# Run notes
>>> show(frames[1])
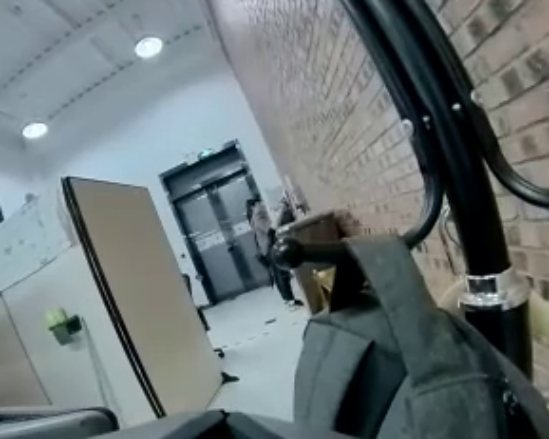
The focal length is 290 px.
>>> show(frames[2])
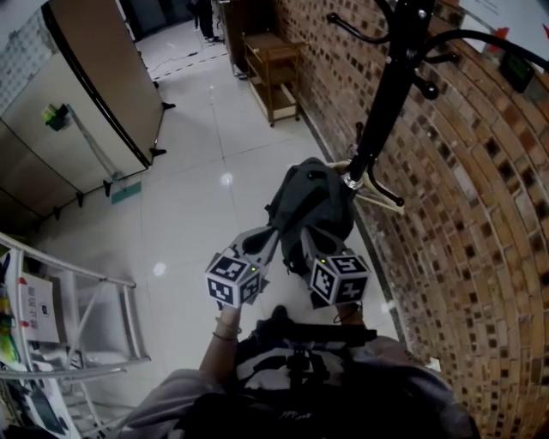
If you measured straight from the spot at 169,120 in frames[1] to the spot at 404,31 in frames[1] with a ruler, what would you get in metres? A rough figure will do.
about 5.3 m

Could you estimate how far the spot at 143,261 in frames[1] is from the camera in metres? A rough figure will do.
about 1.8 m

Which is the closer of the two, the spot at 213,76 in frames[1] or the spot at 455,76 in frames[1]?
the spot at 455,76 in frames[1]

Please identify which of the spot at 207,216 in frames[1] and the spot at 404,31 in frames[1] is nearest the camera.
the spot at 404,31 in frames[1]

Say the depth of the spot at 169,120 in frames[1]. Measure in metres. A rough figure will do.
about 4.9 m

